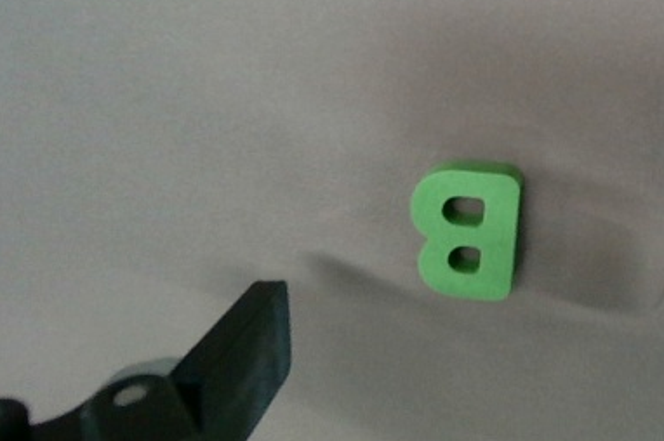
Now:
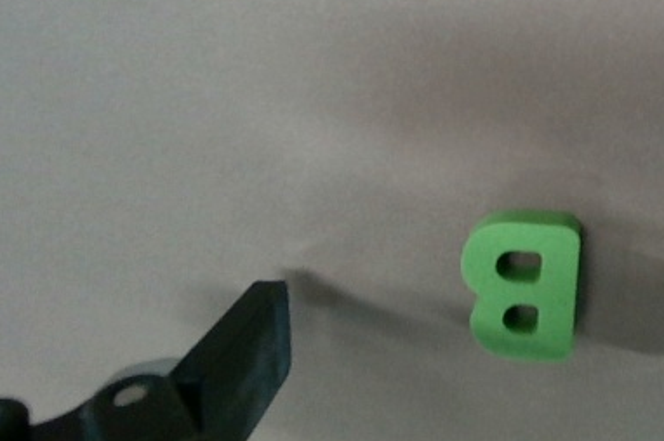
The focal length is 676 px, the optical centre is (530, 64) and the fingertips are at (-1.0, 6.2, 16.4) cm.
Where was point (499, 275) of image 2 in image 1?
[445, 219]
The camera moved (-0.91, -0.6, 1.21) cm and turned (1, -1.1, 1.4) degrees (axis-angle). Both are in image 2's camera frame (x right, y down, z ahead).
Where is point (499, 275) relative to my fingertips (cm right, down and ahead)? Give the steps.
Match in image 1: (445, 219)
Lens distortion: small
Corrected for the turn = (445, 219) rotated by (-1, 1.1, -1.4) degrees = (462, 233)
Parallax in y = 233 - 275 = -42 px
Pixels from centre = 233 - 64 = 169 px
Depth = (focal length * move down - pixels from centre * move ahead) / parallax = (676 * (-0.6) - 169 * 1.21) / (-42) = (-405.6 - 204.49) / (-42) = -610.09 / (-42) = 14.5 cm
Right of the camera = (x - centre x) * depth / focal length = (499 - 530) * 14.5 / 676 = -0.7 cm
Down from the camera = (y - centre y) * depth / focal length = (275 - 64) * 14.5 / 676 = 4.5 cm
Offset = (right, down, depth) - fingertips = (-0.7, 4.5, 14.5) - (-1.0, 6.2, 16.4) = (0.3, -1.7, -1.9) cm
Between the fingers? no
